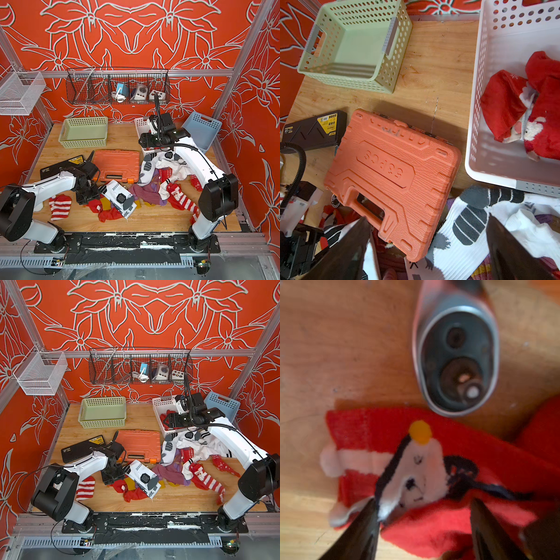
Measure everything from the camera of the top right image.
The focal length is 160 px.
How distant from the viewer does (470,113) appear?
23.0 cm

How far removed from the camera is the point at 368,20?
0.466 meters

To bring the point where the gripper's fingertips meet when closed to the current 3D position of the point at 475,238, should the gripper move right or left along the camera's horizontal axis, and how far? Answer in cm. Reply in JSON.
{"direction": "right", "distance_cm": 8.0}

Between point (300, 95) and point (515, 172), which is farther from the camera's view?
point (300, 95)

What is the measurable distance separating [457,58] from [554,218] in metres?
0.334

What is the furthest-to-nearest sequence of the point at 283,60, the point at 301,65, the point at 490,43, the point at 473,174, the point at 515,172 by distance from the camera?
the point at 283,60 > the point at 301,65 > the point at 490,43 > the point at 515,172 > the point at 473,174

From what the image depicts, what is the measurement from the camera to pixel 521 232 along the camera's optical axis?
0.740 feet

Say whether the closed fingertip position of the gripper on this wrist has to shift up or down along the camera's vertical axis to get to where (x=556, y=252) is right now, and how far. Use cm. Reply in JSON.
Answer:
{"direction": "down", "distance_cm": 8.2}

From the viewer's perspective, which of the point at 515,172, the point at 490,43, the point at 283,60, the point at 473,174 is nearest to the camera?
the point at 473,174

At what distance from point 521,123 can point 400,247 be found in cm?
27.6

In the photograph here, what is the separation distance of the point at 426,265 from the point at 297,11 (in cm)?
82.6

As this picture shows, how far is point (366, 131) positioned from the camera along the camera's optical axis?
1.140ft

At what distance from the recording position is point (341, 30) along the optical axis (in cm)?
52.8

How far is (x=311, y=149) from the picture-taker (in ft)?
1.585

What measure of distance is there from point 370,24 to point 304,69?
0.754 feet

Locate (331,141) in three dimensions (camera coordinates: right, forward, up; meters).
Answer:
(-0.235, 0.433, -0.004)

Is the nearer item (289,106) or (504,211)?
(504,211)

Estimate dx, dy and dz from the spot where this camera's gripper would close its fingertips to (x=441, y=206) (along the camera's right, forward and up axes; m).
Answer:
(0.032, 0.169, -0.055)

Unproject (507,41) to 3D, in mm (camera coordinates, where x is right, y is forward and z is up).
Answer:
(181, 309, 188)

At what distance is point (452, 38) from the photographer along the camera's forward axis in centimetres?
36.9

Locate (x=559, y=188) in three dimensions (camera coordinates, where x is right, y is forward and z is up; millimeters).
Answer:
(161, 173, -52)

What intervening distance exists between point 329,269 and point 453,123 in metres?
0.296

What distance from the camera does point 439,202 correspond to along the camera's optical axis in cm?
25.8

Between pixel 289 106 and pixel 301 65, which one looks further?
pixel 289 106

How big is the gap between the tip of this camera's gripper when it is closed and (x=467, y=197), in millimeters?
155

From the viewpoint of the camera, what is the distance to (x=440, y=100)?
0.351m

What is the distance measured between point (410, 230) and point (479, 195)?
0.128m
